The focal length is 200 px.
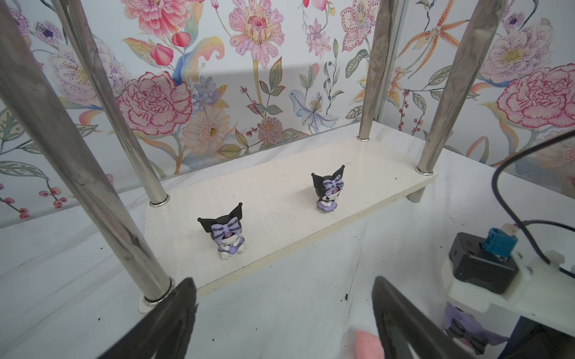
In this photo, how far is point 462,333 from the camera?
0.212 m

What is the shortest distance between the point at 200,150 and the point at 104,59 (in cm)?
25.5

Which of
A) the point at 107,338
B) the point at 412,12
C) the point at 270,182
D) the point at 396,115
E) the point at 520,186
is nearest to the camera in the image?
the point at 107,338

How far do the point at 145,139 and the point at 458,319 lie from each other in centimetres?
63.6

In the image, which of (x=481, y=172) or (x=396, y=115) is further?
(x=396, y=115)

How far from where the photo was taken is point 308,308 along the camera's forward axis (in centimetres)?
26.5

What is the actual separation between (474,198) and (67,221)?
83.0 centimetres

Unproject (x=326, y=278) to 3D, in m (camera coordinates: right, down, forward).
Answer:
(0.062, 0.144, 0.296)

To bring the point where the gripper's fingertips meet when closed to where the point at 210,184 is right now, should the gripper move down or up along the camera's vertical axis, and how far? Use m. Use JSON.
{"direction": "up", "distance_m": 0.033}

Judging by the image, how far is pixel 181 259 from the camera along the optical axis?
252mm

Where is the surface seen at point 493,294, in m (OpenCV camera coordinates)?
(0.163, 0.088, 0.157)

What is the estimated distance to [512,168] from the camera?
537mm

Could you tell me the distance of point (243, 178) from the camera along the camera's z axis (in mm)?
383

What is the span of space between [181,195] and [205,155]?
249 millimetres

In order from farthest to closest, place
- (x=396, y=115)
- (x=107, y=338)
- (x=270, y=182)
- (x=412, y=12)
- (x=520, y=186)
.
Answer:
(x=396, y=115) > (x=412, y=12) > (x=520, y=186) > (x=270, y=182) > (x=107, y=338)

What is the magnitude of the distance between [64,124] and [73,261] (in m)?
0.327

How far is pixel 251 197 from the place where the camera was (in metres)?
0.341

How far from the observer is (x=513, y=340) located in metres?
0.179

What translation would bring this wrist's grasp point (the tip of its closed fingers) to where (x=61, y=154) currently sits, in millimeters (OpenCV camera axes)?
(-135, -62, 28)

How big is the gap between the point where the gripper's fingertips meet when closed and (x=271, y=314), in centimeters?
20.5

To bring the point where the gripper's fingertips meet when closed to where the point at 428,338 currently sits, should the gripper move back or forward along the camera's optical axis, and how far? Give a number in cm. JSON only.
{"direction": "back", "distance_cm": 3.3}

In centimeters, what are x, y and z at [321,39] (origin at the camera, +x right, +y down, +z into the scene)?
(11.1, -38.1, 60.9)

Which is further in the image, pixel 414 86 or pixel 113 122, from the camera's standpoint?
pixel 414 86

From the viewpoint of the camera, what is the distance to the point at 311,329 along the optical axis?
0.810 feet

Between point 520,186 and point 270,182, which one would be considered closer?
point 270,182

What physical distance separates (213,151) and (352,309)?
19.38 inches

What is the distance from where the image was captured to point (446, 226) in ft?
1.203
